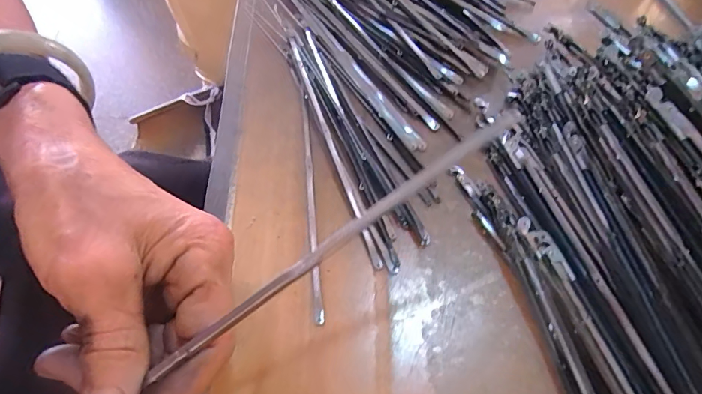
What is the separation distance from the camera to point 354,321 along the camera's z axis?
8.75 inches

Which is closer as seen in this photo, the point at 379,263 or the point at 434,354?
the point at 434,354

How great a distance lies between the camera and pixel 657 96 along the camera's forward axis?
0.687 feet

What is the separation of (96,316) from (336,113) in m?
0.181

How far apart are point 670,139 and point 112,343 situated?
10.19 inches

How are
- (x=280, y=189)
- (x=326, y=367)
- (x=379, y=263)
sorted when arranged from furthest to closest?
(x=280, y=189)
(x=379, y=263)
(x=326, y=367)

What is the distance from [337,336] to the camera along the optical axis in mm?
218

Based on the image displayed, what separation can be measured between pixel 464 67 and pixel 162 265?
0.776ft

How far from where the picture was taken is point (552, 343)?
21.1cm

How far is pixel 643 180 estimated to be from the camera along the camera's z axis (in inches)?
8.37

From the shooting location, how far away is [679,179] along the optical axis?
201 mm

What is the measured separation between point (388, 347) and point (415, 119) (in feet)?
0.487

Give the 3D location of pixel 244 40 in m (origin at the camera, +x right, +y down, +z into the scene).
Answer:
(-0.083, -0.123, 0.335)

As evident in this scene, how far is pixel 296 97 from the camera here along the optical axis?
29.9 centimetres

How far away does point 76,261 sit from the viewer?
15.3 centimetres

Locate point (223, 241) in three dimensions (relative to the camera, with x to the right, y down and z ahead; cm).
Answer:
(-5.3, 1.9, 17.9)

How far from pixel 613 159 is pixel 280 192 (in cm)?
18.4

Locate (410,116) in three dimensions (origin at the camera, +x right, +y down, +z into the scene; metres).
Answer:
(0.040, -0.054, 0.288)

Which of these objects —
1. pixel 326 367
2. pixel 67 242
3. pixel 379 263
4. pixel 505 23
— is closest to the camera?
pixel 67 242

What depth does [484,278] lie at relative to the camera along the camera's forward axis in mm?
233

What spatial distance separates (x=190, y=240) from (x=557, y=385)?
0.587 feet

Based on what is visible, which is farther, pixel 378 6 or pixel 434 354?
pixel 378 6
